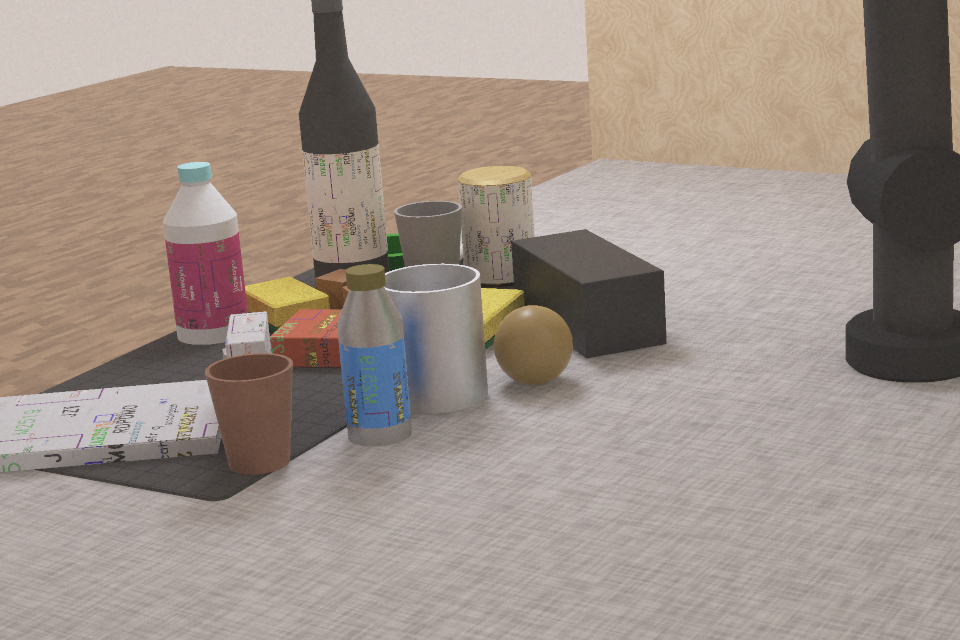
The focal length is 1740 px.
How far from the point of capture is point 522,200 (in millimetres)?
1730

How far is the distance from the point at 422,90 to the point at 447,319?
534.1 cm

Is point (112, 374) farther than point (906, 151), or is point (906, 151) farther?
point (112, 374)

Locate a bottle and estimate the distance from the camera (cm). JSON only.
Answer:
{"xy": [373, 361], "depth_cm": 133.3}

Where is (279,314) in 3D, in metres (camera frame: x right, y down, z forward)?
(-0.189, -0.005, 1.642)

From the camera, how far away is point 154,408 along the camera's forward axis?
1424 mm

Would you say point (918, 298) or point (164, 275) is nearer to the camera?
point (918, 298)

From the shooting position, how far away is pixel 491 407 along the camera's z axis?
1420 mm

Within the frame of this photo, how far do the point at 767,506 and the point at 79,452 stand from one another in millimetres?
532

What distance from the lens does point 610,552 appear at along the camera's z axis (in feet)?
3.739

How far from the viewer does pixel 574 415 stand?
138.9 centimetres

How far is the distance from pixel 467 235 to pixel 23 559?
2.220 feet

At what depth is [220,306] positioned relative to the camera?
1623 millimetres

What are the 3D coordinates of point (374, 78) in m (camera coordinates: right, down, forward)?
(-0.426, -0.974, 7.012)

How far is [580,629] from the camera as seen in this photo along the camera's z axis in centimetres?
103.9

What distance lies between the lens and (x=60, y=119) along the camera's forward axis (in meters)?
6.586

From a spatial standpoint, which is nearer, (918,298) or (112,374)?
(918,298)

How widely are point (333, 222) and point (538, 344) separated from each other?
36.3 cm
